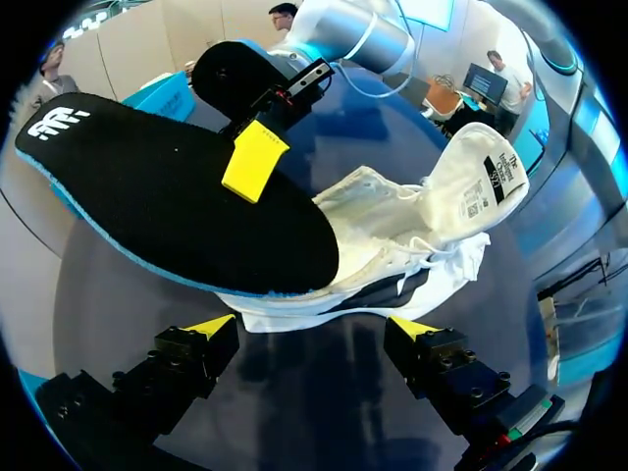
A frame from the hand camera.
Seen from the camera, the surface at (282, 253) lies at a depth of 9.7 cm.
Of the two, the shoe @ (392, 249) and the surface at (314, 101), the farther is the surface at (314, 101).
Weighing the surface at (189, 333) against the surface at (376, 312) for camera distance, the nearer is the surface at (189, 333).
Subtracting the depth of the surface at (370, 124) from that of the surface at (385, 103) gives 7.5 cm.
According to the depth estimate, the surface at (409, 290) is 15.4 cm from the camera.
